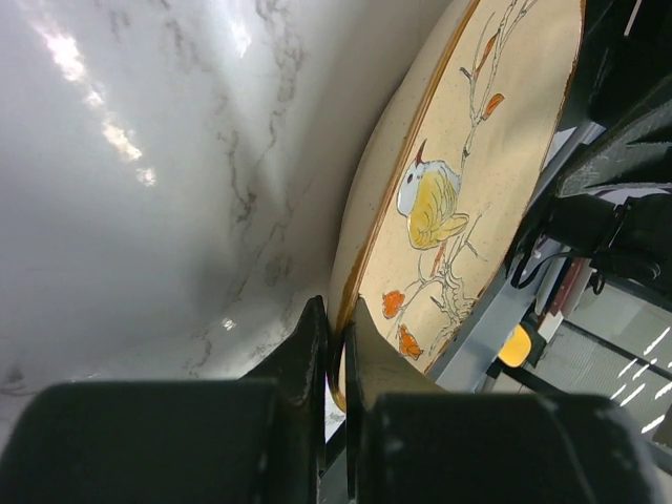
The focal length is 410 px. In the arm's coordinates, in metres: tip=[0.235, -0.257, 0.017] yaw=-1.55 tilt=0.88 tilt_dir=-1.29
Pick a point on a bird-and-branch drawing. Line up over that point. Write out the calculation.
Bird-and-branch drawing: at (427, 194)
Going straight down, the gripper lands at: (311, 288)
Offset right in the picture ≈ 0.058 m
Offset up in the picture ≈ 0.020 m
Picture right, in the arm's axes = (cos(yaw), sin(yaw)) = (cos(-1.55), sin(-1.55)) = (0.021, -1.000)
Picture up, in the arm's axes = (-sin(yaw), cos(yaw)) = (1.000, 0.021)
Move = offset right · picture right + offset up · picture up = 0.058 · (0.021, -1.000) + 0.020 · (1.000, 0.021) = (0.021, -0.058) m
Target = tip + move = (0.235, -0.257) + (0.021, -0.058) = (0.256, -0.315) m
Distance to move = √(0.021² + (-0.058)²) = 0.062 m
Lined up already (within 0.02 m)? 0.062 ≥ 0.02, so no
